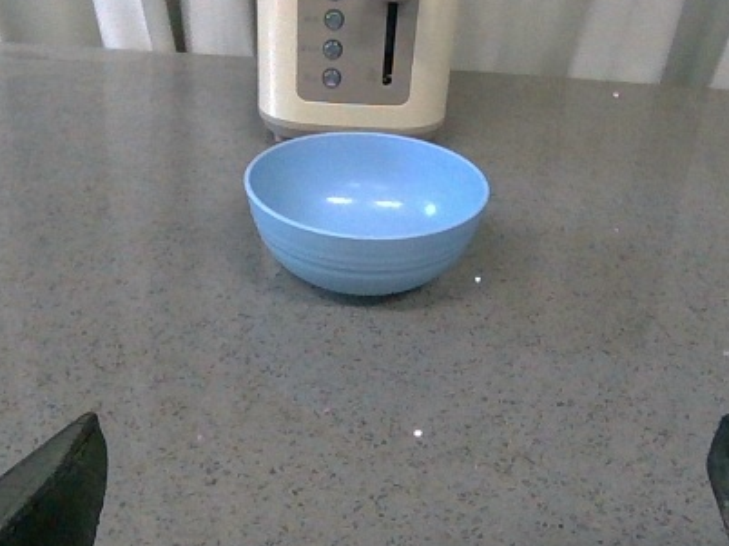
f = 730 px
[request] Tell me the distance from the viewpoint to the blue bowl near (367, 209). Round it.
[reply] 0.47 m
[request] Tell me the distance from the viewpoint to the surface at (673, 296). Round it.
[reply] 0.42 m
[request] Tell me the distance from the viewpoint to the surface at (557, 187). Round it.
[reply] 0.55 m
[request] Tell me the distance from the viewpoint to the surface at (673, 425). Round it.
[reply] 0.33 m
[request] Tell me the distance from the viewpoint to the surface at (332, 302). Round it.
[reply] 0.40 m
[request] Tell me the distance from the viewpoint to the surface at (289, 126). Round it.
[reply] 0.57 m
